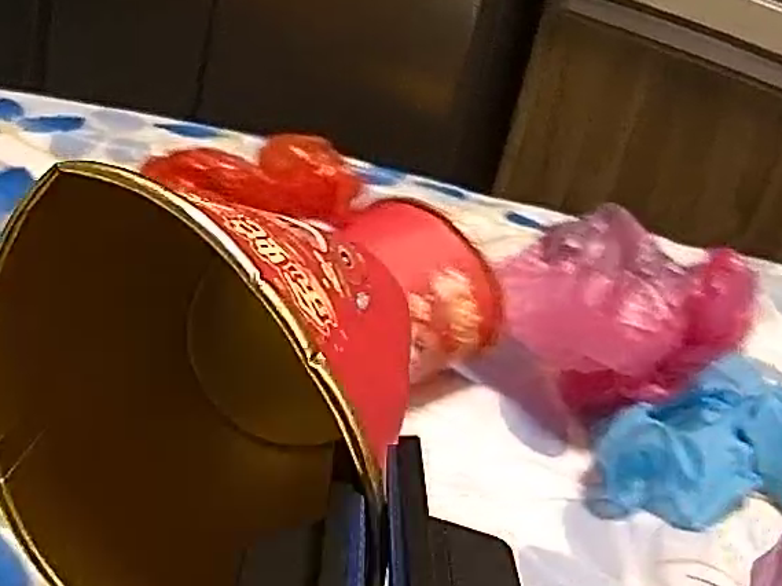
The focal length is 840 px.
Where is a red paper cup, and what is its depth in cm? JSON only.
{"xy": [452, 293], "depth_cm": 29.6}
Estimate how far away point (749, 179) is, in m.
0.904
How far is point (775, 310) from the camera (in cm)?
51.4
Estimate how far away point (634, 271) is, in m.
0.305
